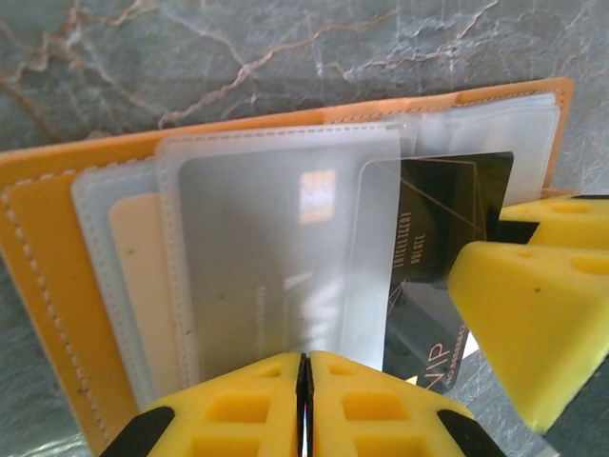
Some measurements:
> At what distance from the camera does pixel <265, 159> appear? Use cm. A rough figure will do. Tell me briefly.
7cm.
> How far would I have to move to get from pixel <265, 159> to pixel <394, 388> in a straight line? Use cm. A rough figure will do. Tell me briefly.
5cm or so.
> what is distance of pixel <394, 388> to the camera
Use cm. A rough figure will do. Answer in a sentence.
Pixel <394, 388> sits about 7cm away.
